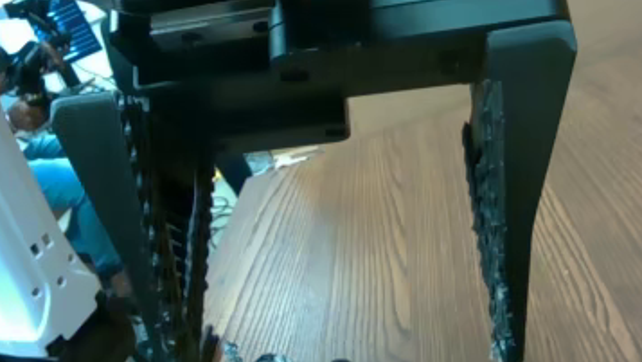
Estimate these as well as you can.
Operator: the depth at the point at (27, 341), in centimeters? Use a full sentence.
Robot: Relative to the camera, the point at (27, 341) sits at a depth of 36.9 cm.
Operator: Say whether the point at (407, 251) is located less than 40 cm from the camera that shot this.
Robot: Nope.
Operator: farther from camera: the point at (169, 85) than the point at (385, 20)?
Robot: Yep.
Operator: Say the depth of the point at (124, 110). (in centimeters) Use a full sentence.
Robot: The distance from the camera to the point at (124, 110) comes out to 14.0 cm.
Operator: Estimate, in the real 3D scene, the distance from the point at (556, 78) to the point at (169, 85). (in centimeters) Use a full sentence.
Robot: The estimated distance from the point at (169, 85) to the point at (556, 78) is 10.1 cm.
